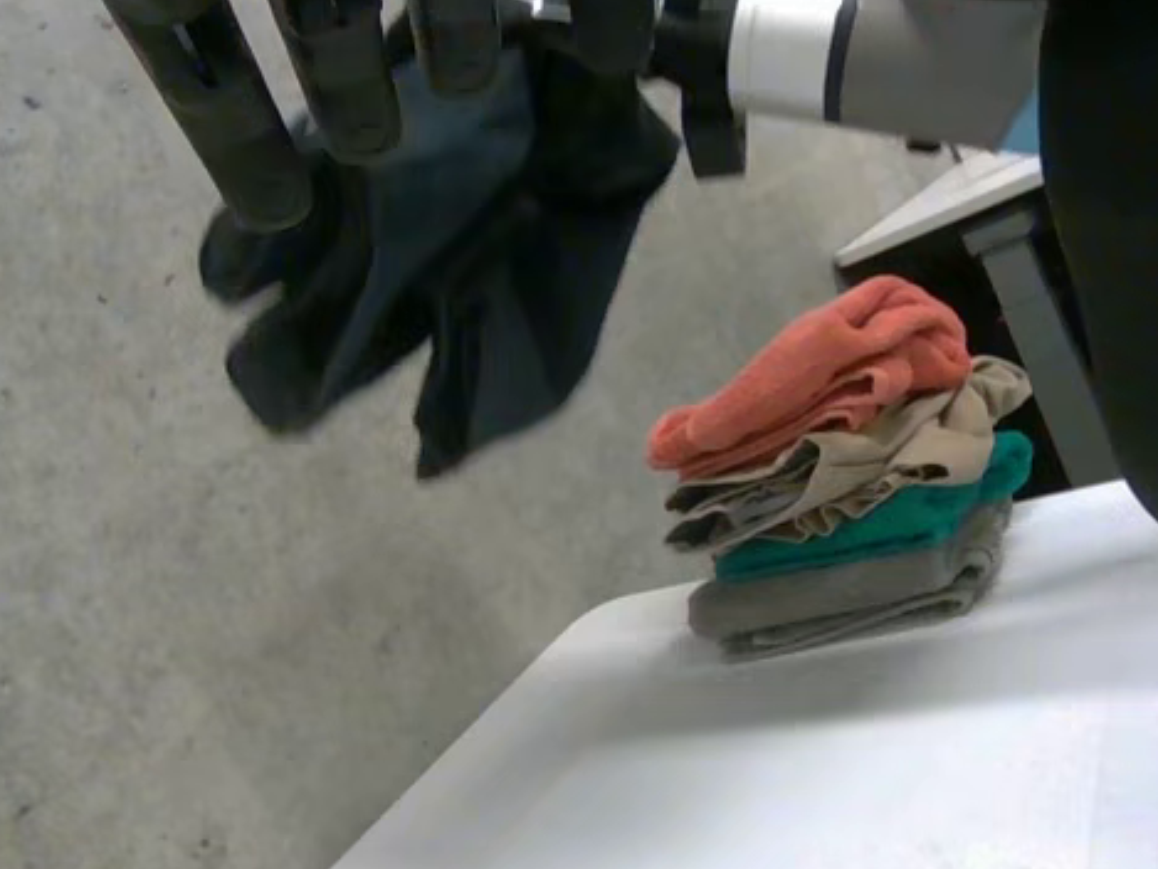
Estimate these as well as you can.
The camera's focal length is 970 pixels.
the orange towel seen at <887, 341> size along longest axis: 23.6 cm
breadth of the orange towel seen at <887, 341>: 6.9 cm
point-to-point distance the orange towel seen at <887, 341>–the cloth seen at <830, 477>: 9.8 cm
